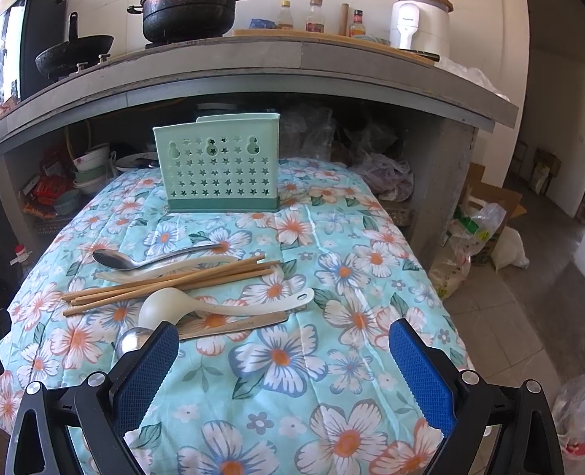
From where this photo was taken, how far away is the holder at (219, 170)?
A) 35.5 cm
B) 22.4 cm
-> A
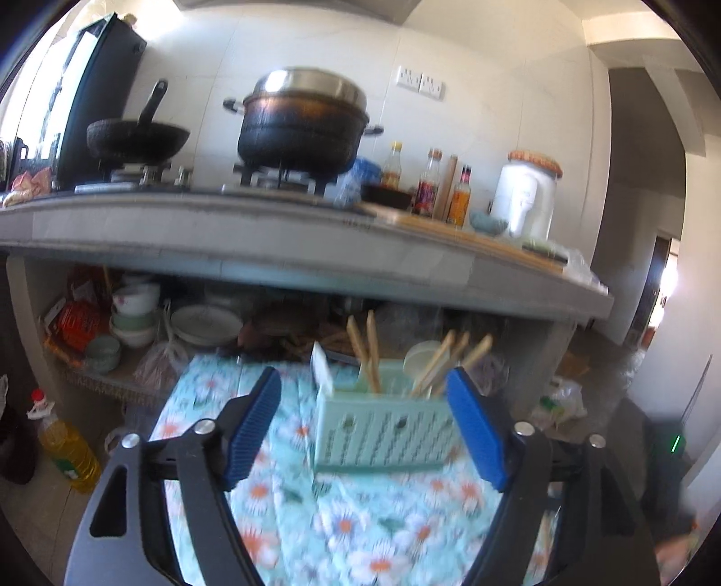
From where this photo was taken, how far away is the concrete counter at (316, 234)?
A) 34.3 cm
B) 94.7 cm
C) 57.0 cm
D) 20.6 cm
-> A
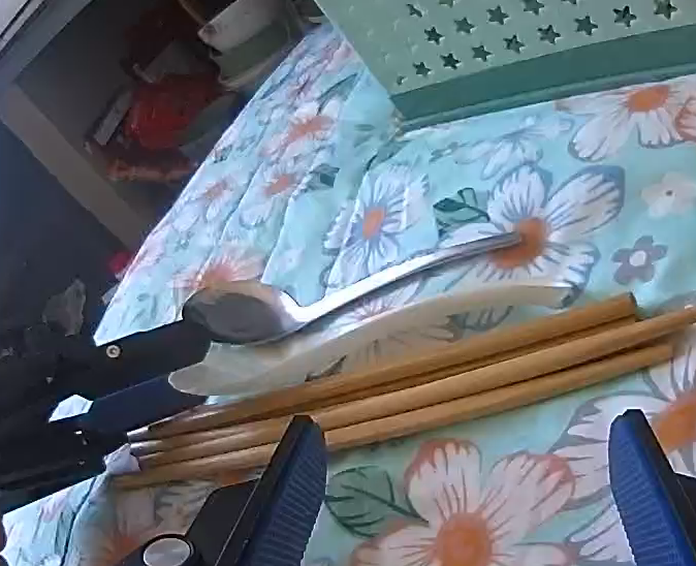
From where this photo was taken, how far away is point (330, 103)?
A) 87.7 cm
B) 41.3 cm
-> B
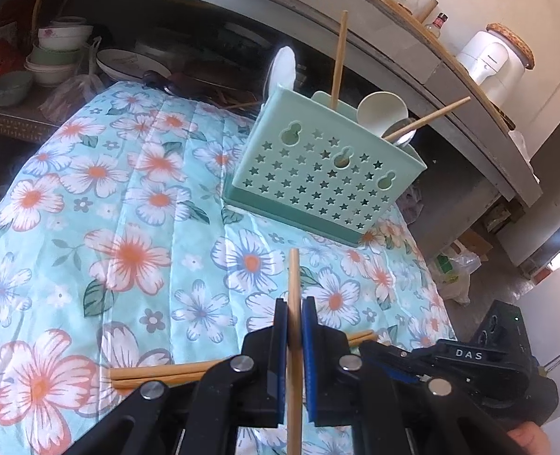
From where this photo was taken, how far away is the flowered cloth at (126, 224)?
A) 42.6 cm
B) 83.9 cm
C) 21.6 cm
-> C
